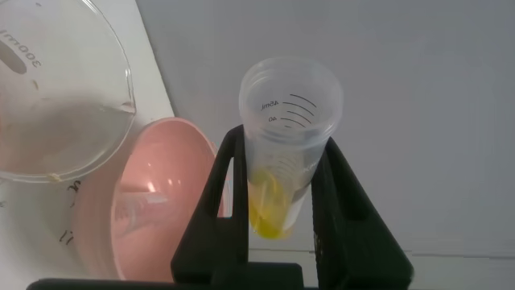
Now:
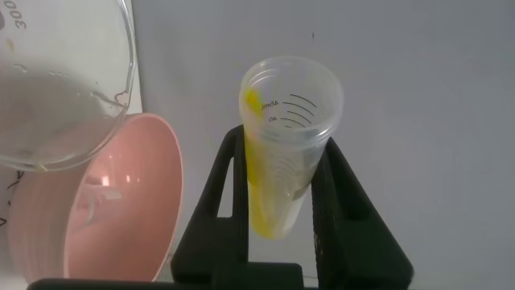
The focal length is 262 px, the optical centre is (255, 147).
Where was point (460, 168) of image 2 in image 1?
out of view
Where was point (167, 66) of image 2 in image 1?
[186, 70]
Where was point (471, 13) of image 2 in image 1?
out of view
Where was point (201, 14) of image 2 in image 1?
[205, 10]
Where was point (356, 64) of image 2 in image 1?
[376, 17]
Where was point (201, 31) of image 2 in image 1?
[209, 27]
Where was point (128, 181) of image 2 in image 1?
[170, 184]
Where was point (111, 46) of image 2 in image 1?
[131, 63]
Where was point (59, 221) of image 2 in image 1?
[105, 227]
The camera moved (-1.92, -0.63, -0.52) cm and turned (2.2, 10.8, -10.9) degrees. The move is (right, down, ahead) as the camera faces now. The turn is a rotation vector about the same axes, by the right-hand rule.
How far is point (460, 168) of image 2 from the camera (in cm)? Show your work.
Same point in image 1: out of view, so can't triangulate
Depth ≈ 29.3 cm
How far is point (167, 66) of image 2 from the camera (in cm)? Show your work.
Same point in image 1: (186, 70)
Lens distortion: small
With the camera's turn undone = (186, 70) rotated by (-2.2, -10.8, 10.9) degrees = (148, 59)
Parallax in x = 148 − 167 = -19 px
Pixels from centre = 148 − 255 = -107 px
Depth = (focal length × move right − pixels from centre × move ahead) / parallax = (262 × (-1.92) − (-107) × (-0.52)) / (-19) = (-503.04 − 55.64) / (-19) = -558.68 / (-19) = 29.4 cm
